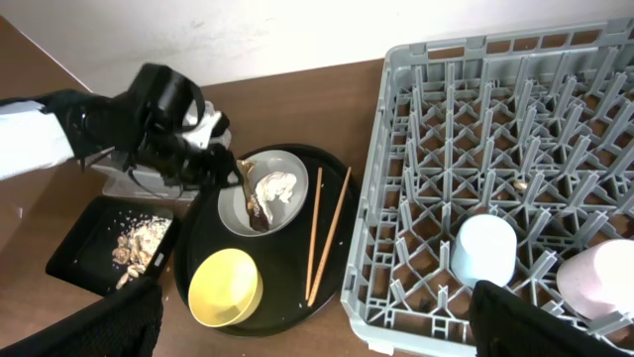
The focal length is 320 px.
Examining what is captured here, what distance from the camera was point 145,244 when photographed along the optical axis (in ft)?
2.162

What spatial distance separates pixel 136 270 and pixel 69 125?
15.96 inches

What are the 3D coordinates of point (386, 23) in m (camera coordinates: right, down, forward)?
(0.155, -0.327, 0.680)

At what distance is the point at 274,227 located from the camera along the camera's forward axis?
0.580m

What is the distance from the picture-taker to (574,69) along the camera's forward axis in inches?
21.52

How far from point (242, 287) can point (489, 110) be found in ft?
1.592

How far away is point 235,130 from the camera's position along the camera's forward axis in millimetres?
775

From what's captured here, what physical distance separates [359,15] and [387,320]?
588mm

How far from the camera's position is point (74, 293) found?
0.656m

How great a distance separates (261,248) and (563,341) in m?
0.535

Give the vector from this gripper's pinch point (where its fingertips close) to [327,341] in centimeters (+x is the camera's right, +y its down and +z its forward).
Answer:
(1.9, 19.8, 36.0)

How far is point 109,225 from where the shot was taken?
72.7 centimetres

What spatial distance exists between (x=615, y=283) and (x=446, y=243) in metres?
0.164

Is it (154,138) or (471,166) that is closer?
(154,138)

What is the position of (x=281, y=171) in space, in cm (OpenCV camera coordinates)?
(-6.4, -1.3, 64.6)

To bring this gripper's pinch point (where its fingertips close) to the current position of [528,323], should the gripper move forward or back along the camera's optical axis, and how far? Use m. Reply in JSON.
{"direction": "back", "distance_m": 0.025}

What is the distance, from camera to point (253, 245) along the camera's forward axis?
0.577 meters

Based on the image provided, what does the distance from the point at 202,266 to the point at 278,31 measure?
1.763ft

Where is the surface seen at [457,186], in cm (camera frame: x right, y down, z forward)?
(22.6, 1.5, 50.6)

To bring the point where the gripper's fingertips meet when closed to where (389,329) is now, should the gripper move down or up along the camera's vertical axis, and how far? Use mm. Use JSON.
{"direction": "down", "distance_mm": 166}

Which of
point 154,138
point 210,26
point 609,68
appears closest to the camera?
point 154,138

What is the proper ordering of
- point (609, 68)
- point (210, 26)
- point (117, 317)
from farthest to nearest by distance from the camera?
1. point (210, 26)
2. point (609, 68)
3. point (117, 317)

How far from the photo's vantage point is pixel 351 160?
24.39 inches

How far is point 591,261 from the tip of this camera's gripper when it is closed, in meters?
0.361

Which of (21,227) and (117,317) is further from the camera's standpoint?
(21,227)

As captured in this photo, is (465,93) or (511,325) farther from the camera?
(465,93)

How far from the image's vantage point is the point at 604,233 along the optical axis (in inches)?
16.21
